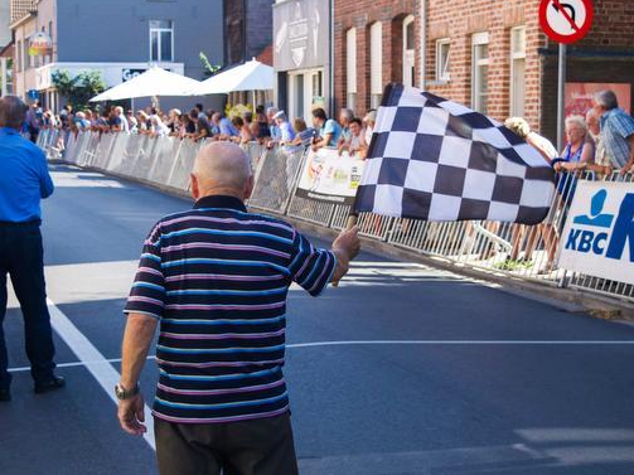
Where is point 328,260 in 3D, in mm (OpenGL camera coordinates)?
(39, -78, -4898)

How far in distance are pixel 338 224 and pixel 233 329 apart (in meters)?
16.2

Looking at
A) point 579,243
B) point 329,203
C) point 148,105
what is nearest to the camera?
point 579,243

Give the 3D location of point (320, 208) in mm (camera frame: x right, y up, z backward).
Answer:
(58, 442, -21941)

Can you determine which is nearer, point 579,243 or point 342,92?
point 579,243

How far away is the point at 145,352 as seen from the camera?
475cm

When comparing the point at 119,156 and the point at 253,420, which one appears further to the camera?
the point at 119,156

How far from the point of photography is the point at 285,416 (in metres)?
4.80

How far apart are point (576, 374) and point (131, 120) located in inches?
1413

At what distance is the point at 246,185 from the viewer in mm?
4797

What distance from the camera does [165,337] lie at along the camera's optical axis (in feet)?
15.5

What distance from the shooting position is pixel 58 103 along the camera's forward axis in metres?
68.8

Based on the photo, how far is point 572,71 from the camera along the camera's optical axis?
837 inches

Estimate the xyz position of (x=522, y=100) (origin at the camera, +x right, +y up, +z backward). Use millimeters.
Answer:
(3182, 2127, -22246)

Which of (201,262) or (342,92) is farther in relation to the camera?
(342,92)

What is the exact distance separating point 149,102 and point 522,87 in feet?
136

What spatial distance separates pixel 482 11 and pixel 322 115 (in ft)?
12.6

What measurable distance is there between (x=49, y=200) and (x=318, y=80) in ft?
36.6

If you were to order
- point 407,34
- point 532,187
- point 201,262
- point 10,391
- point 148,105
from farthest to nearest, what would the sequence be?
point 148,105 → point 407,34 → point 10,391 → point 532,187 → point 201,262

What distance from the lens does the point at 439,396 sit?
892 centimetres

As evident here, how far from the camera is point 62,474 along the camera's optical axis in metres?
7.21

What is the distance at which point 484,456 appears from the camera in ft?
24.3

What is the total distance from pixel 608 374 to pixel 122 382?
5665mm
